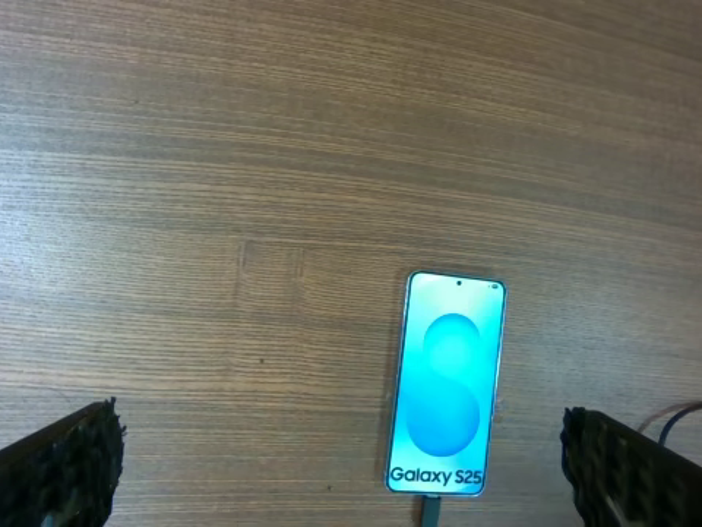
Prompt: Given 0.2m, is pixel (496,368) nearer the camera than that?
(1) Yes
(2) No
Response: (2)

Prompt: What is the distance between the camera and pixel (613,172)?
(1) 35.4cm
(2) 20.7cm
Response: (1)

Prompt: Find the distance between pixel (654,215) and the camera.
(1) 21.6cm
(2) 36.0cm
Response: (2)

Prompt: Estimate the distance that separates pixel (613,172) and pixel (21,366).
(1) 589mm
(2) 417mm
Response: (2)

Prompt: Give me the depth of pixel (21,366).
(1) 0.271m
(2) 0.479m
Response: (1)

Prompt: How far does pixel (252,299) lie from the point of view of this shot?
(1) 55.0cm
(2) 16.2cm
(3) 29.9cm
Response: (3)

